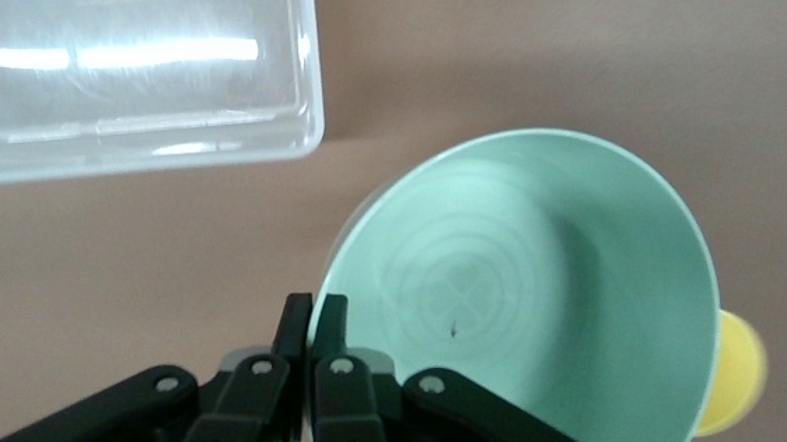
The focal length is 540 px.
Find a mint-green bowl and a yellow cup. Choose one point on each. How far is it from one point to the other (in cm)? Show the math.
Mint-green bowl: pixel (532, 262), depth ≈ 19.0 cm
Yellow cup: pixel (741, 372), depth ≈ 30.2 cm
Gap across the image ≈ 17.9 cm
Depth gap = 30.2 − 19.0 = 11.2 cm
Straight-line distance = √(gap across the image² + depth gap²) = √(17.9² + 11.2²) = 21.1 cm
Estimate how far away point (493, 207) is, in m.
0.186
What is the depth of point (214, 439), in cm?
8.8
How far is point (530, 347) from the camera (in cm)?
19.3
